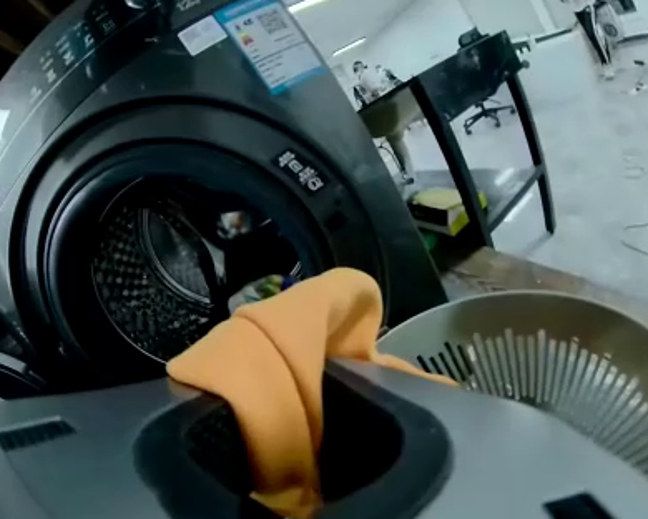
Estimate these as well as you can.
Is there a black table in this image?
Answer:
yes
